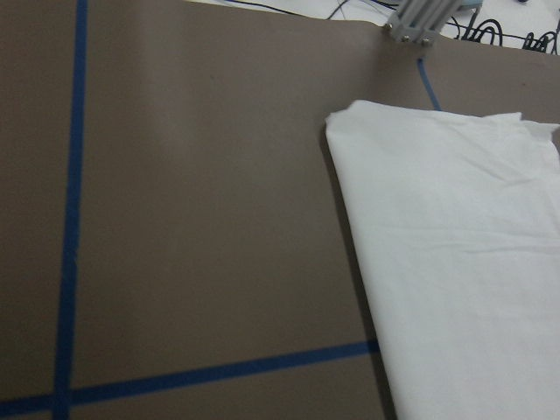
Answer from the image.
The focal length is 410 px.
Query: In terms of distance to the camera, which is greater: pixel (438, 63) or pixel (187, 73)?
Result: Farther: pixel (438, 63)
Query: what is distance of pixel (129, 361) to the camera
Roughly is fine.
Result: That's 10 inches.
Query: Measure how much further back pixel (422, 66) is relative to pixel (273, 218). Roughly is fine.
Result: It's 7 inches deeper.
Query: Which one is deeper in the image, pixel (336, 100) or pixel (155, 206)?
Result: Probably pixel (336, 100).
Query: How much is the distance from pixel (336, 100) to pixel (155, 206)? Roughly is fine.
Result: ~9 inches
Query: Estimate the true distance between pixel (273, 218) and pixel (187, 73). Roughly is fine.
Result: I'd say 7 inches.
